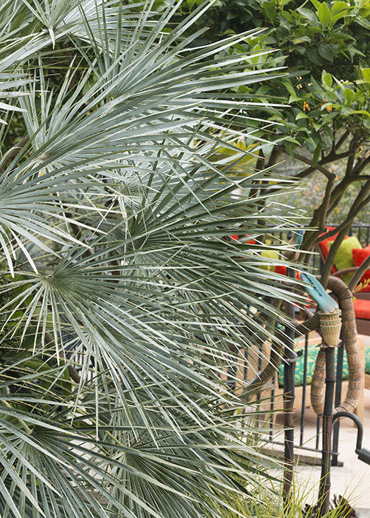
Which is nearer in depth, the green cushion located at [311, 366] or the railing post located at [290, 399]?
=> It looks like the railing post is nearer.
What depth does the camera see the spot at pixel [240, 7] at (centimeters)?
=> The depth is 283.9 cm.
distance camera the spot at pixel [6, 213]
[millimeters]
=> Its depth is about 2095 mm.
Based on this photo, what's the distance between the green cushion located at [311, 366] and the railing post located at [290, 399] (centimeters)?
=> Just about 186.0 cm.
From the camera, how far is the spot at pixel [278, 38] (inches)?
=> Its depth is about 109.8 in.
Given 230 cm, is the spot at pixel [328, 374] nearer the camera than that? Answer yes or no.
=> no
